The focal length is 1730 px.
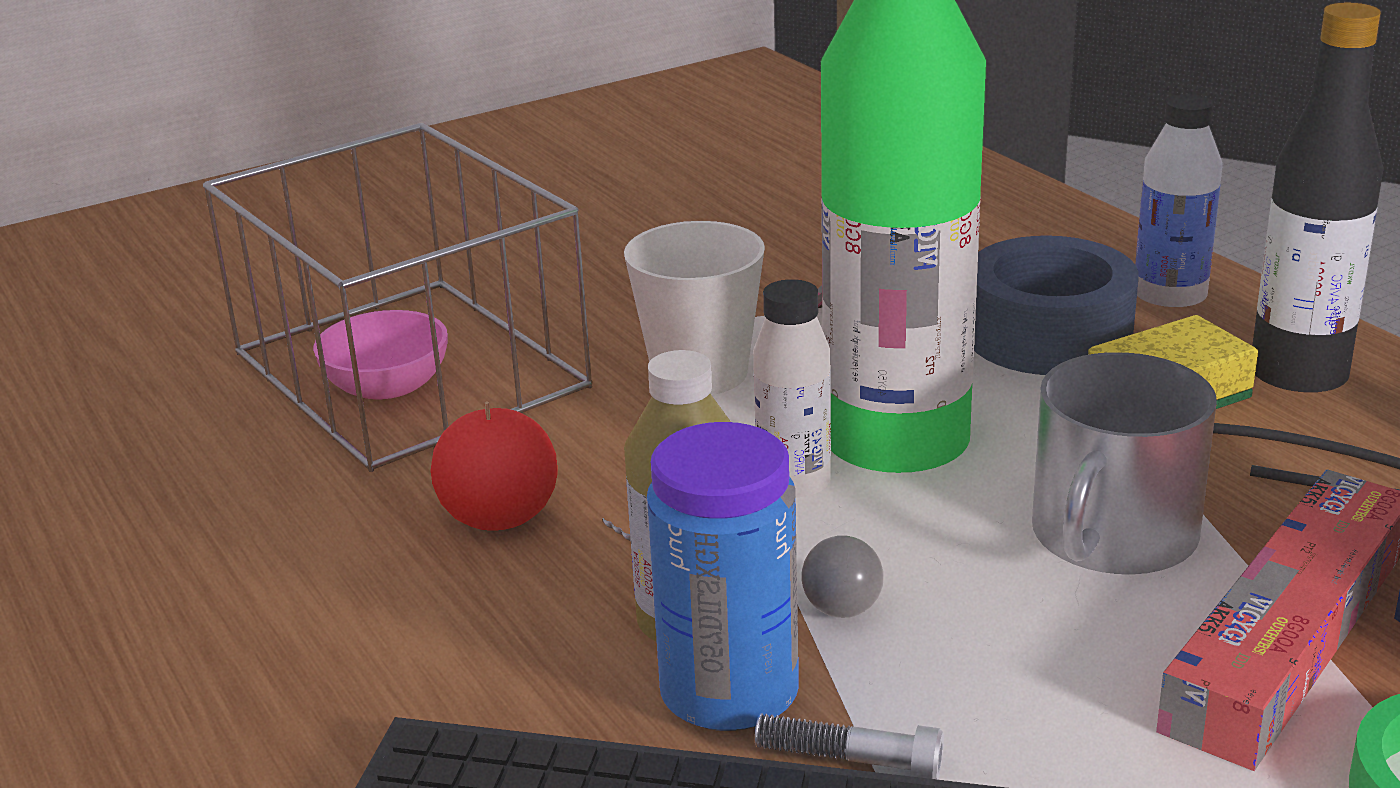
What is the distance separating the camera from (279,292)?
3.460 feet

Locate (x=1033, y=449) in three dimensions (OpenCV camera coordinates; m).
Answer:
(0.197, 0.033, 1.017)

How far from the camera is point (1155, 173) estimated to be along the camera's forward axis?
1.135 m

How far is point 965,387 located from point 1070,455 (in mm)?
119

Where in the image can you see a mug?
[1122,474]

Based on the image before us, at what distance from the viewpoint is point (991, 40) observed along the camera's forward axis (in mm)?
2539

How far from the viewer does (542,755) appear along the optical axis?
77.5 cm

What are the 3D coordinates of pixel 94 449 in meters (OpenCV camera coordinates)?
(-0.373, 0.034, 1.063)

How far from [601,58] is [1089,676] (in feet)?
3.049

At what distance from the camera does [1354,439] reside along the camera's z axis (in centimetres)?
101.3

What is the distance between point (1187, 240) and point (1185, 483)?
30.8cm

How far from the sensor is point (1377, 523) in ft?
2.863

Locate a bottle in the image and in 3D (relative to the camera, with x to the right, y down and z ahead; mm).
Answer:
(1322, 216), at (363, -104, 1006)

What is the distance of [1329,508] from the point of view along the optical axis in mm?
886

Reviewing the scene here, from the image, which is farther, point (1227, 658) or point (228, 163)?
point (228, 163)

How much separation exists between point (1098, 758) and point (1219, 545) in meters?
0.191

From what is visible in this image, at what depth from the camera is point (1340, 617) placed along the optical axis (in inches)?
32.62

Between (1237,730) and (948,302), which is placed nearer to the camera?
(1237,730)

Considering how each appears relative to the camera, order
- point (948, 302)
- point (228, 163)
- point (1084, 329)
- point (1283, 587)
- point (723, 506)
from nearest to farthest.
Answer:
point (723, 506) < point (1283, 587) < point (948, 302) < point (1084, 329) < point (228, 163)
